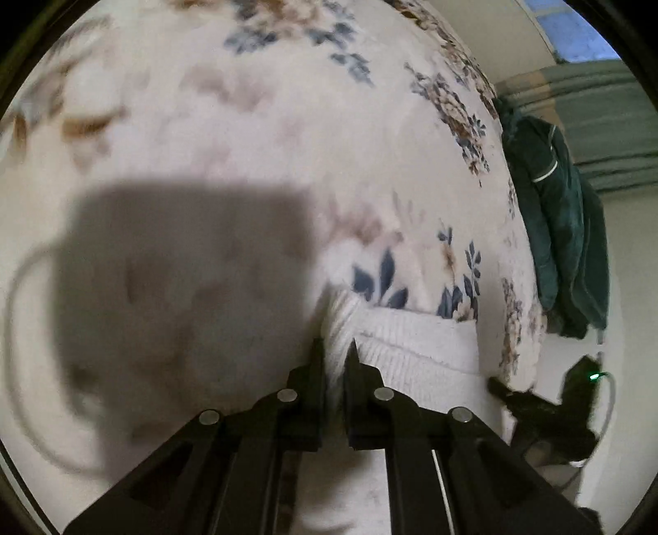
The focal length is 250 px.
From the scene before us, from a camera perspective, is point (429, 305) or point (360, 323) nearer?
point (360, 323)

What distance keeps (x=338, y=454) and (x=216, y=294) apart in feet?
0.320

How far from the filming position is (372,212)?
135 mm

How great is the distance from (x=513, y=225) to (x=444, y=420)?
46.8cm

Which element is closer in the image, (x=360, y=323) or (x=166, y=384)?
(x=166, y=384)

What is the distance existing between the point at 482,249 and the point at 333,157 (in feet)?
0.705

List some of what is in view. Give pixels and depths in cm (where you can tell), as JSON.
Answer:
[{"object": "floral blanket", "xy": [287, 103], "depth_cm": 10.4}, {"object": "window", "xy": [576, 32]}]

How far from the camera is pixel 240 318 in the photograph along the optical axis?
0.087 meters

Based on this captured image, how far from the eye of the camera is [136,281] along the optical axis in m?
0.065

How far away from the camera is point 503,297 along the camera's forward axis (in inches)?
11.85

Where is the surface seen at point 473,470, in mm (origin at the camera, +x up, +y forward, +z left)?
(-45, 39, -34)

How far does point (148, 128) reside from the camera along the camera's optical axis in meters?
0.064

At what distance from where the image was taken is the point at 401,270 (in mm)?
147

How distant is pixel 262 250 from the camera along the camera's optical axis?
0.311 ft

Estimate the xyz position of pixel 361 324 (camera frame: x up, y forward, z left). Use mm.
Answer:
(-22, 121, -15)

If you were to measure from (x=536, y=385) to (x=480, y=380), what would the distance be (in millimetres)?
798

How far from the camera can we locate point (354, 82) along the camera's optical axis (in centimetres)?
14.0

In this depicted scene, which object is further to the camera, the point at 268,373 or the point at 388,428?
the point at 268,373
